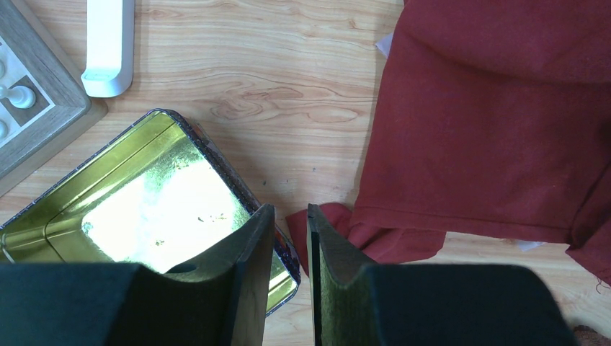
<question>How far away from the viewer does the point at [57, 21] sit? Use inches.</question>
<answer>From the lens, the point at [57, 21] is about 10.8 in away.</answer>
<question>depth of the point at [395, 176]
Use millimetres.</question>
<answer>The range from the camera to the point at [395, 176] is 229 mm.</answer>
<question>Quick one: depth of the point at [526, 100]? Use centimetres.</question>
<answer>The z-distance from the camera to the point at [526, 100] is 18.9 cm.</answer>
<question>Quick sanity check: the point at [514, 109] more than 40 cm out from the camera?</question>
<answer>no</answer>
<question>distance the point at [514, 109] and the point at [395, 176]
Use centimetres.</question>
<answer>The estimated distance from the point at [395, 176] to the point at [514, 109] is 8.6 cm.</answer>
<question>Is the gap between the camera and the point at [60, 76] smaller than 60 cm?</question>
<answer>yes</answer>
